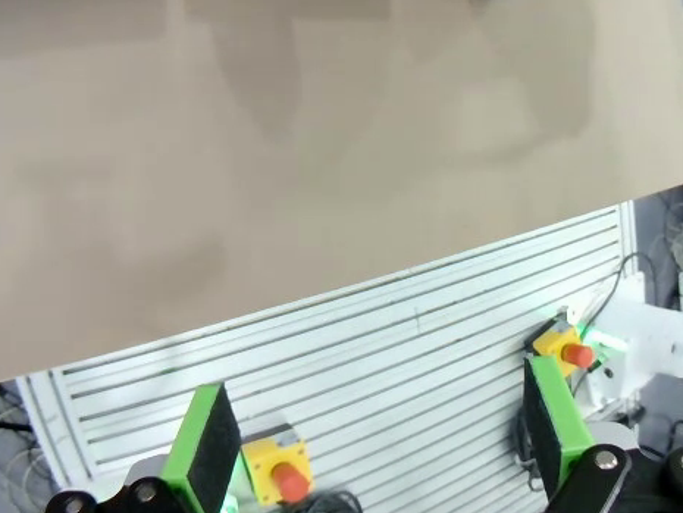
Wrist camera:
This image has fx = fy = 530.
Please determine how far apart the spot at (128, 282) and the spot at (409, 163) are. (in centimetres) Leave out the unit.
31

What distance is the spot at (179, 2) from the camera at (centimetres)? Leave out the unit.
43

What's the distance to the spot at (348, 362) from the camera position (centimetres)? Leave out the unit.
71

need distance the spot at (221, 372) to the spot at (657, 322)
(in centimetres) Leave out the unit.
70

